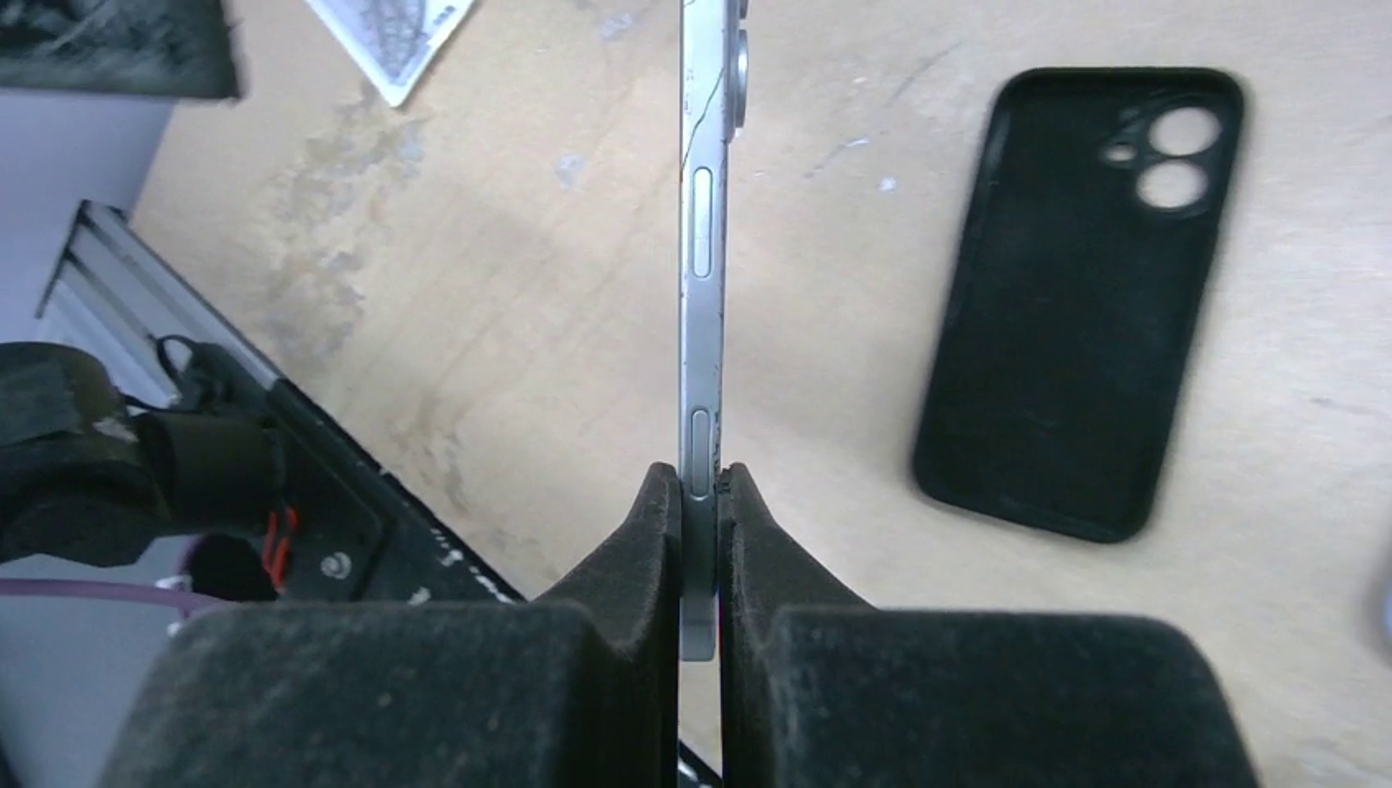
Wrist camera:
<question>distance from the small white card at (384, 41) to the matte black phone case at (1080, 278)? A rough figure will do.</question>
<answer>374 mm</answer>
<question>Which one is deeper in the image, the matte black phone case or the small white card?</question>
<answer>the small white card</answer>
